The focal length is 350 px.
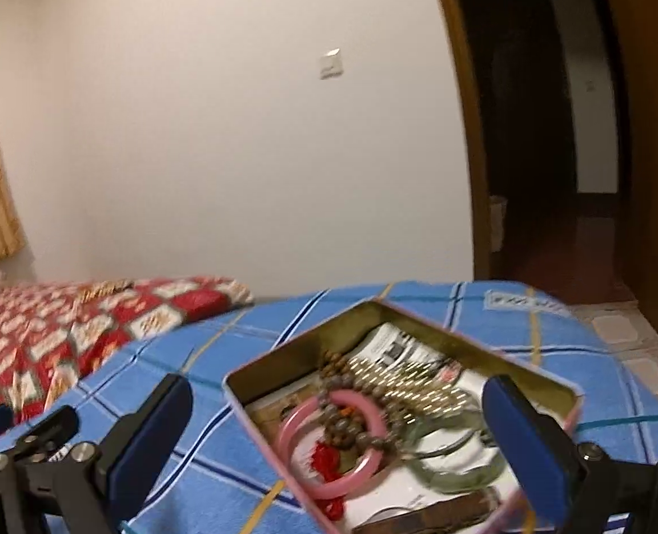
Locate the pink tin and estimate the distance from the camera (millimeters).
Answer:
(404, 436), 193 millimeters

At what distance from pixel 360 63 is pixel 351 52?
0.056m

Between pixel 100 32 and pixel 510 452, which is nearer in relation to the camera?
pixel 510 452

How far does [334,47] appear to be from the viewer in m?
1.086

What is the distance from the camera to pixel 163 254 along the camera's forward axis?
171.4 cm

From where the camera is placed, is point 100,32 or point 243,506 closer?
point 243,506

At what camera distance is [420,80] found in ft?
3.472

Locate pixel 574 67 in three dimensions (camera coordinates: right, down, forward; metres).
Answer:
(1.893, -1.571, 1.884)

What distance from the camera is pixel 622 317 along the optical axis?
3.488ft

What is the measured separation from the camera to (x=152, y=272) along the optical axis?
1.792 metres

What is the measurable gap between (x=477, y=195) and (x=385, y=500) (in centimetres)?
118.8

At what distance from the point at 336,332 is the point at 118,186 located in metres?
1.823

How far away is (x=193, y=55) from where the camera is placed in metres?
1.220

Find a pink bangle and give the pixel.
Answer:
(333, 445)

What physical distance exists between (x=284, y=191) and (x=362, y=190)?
0.315 m

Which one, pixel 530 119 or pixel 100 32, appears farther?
pixel 530 119

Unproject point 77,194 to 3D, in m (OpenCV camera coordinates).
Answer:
(-1.568, -0.464, 1.749)

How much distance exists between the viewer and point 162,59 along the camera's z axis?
125.9 centimetres

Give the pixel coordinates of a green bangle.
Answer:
[453, 470]

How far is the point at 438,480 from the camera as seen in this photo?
16.2 cm
